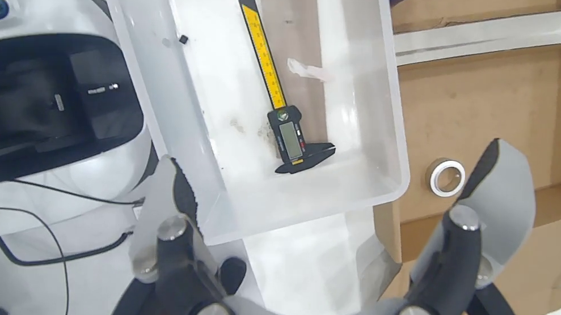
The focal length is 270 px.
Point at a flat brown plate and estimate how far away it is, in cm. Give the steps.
Pixel: (298, 22)
Edge pixels: (270, 48), (320, 44)
Size in the image = √((320 − 270)² + (48 − 44)²) = 50 px
Actual size ≈ 5.3 cm
Distance = focal length × actual size / size in the image = 270 × 5.3 / 50 = 28.6 cm
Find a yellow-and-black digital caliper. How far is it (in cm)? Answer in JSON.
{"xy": [263, 42], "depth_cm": 27.6}
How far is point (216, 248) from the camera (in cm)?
32.8
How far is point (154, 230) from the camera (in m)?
0.086
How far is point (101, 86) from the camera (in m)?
0.685
